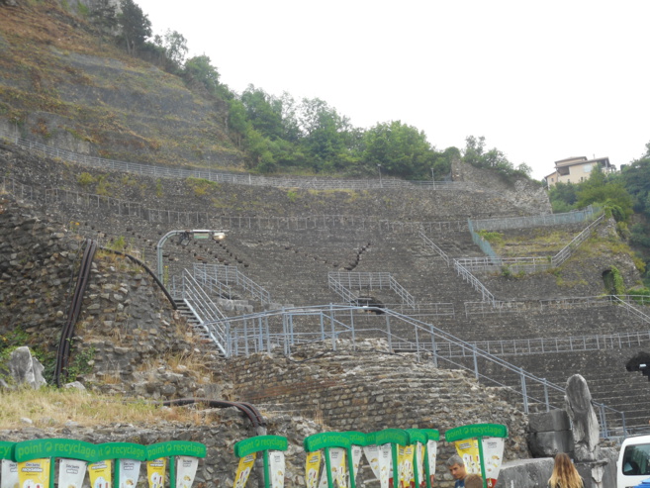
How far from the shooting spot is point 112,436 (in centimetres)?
900

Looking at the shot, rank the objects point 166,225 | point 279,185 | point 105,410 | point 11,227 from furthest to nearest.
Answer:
point 279,185
point 166,225
point 11,227
point 105,410

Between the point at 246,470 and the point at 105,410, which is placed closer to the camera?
the point at 246,470

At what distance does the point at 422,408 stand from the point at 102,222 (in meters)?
20.2

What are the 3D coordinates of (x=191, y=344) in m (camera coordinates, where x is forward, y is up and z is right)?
(15.70, -2.12, -2.81)

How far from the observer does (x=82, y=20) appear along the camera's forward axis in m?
54.4

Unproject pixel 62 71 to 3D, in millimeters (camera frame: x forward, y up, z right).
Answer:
(45438, 10483, -15965)

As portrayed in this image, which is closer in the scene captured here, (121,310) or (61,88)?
(121,310)

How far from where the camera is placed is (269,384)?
47.6 ft

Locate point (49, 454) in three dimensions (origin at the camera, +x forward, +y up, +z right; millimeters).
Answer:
(6227, -1759, -2295)

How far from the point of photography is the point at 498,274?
31.9 metres

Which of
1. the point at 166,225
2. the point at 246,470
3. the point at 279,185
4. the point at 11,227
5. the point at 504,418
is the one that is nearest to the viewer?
the point at 246,470

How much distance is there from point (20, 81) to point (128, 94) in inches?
294

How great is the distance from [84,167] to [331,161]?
21470 millimetres

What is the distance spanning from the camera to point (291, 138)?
61938 mm

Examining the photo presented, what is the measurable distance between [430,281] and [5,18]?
3353 centimetres

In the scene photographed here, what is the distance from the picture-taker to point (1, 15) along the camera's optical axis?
155ft

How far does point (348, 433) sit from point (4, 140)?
93.7 ft

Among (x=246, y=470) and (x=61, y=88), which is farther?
(x=61, y=88)

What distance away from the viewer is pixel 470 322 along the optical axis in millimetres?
25656

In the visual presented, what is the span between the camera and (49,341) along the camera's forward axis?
14258 millimetres

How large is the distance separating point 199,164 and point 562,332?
27296 millimetres

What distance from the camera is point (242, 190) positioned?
38719 mm
